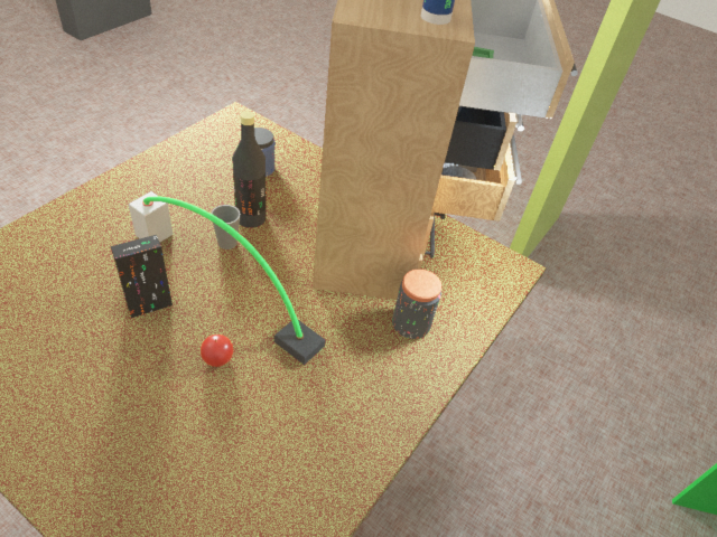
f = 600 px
The cup @ <229, 217> — depth? Measure in m.

1.421m

The box @ <142, 275> — depth? Measure in m.

1.195m

The bottle @ <249, 175> — depth? Measure in m.

1.368m

The jar @ <417, 303> — depth? Measure in m.

1.215m

The spot at pixel <357, 72> — depth? Measure in m.

0.976m

The spot at pixel <482, 137> — depth? Measure in m.

1.068m

